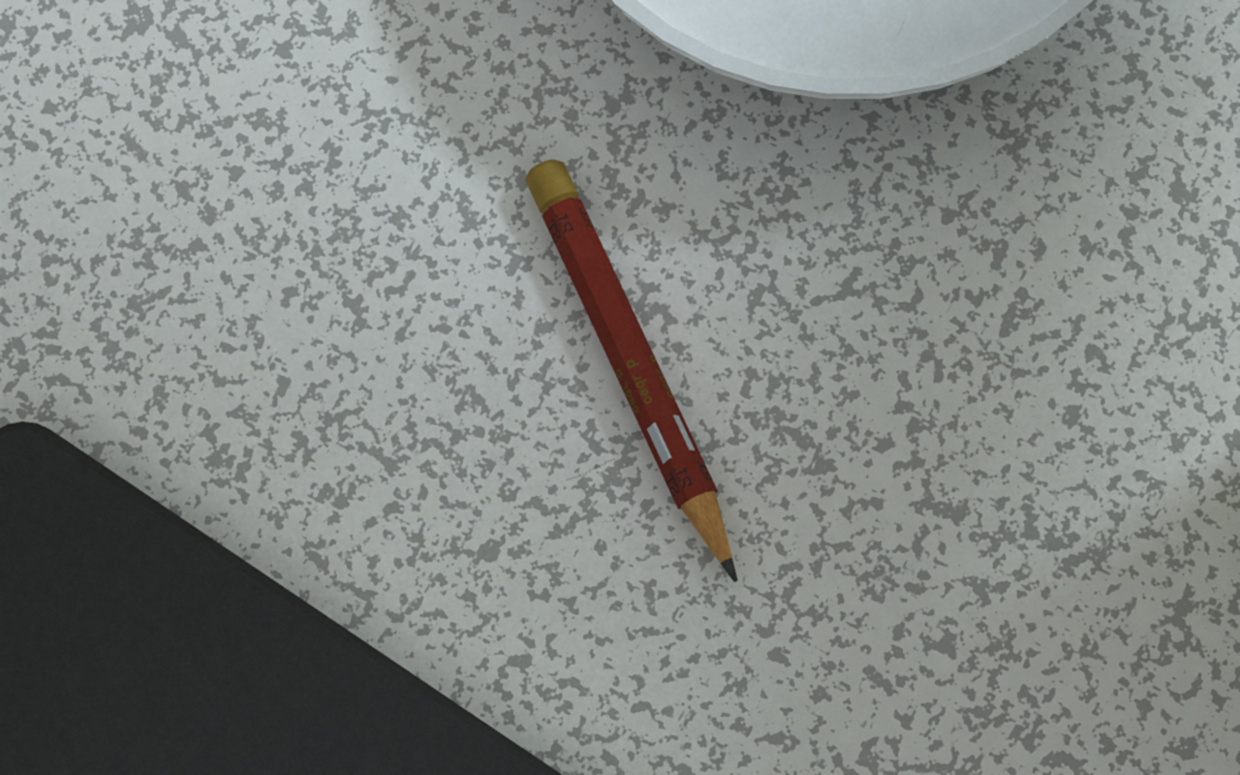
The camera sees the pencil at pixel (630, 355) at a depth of 52.0 cm.
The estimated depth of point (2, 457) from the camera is 51.0 cm.
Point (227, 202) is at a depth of 53.7 cm.
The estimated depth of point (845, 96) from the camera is 51.3 cm.
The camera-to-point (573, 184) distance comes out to 53.2 cm.
